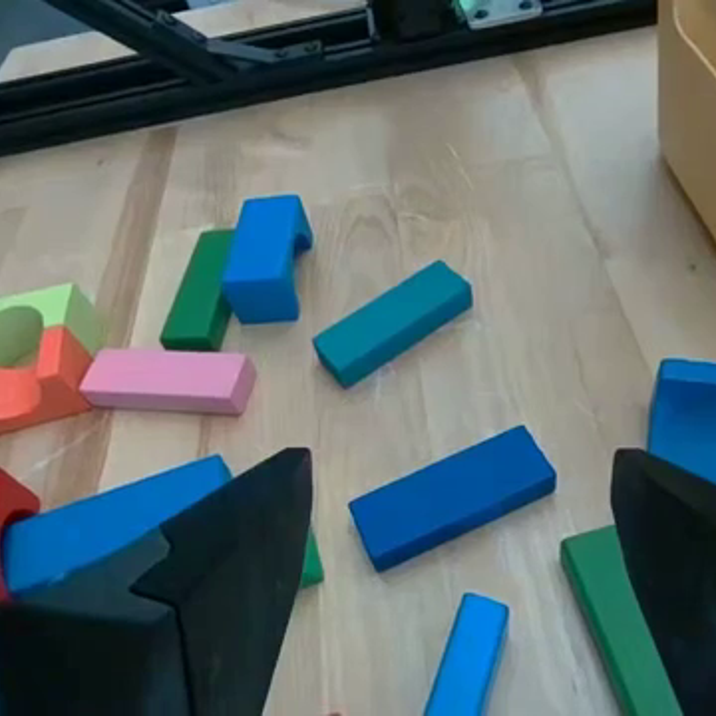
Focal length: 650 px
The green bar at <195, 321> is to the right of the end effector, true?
No

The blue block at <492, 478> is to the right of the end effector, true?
Yes

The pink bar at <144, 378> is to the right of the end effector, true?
No

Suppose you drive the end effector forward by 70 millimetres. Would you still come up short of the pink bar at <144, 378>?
Yes

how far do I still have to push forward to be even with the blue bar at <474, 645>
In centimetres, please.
5.0 centimetres along the approach axis.

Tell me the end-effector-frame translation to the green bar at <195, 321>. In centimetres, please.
Shift 10.7 centimetres left, 3.3 centimetres down and 19.0 centimetres forward.

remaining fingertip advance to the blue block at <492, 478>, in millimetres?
105 millimetres forward.

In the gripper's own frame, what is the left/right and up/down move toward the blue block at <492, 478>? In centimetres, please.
Go 2.1 centimetres right and 6.5 centimetres down.

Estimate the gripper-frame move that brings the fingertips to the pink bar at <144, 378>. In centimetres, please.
In the end effector's own frame, reaching the pink bar at <144, 378> takes a move of 12.5 centimetres left, 5.2 centimetres down and 16.6 centimetres forward.

